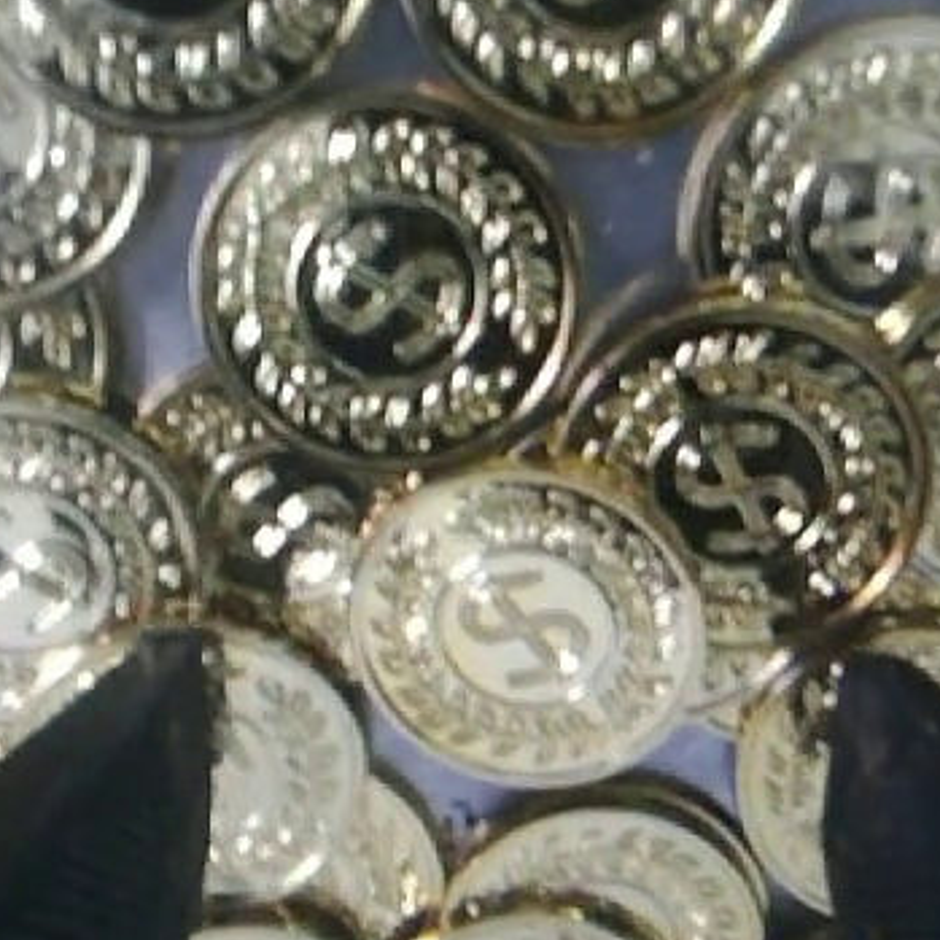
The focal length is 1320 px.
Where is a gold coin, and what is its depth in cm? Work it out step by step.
Position in the image: (911, 149)
Edges: (826, 31), (917, 284)
Apparent size = √((917 − 826)² + (284 − 31)²) = 269 px
Actual size ≈ 2.3 cm
Distance from the camera = focal length × actual size ÷ apparent size = 1320 × 2.3 ÷ 269 = 11.3 cm
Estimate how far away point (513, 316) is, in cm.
11.9
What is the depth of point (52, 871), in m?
0.08
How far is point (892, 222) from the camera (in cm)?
11.5
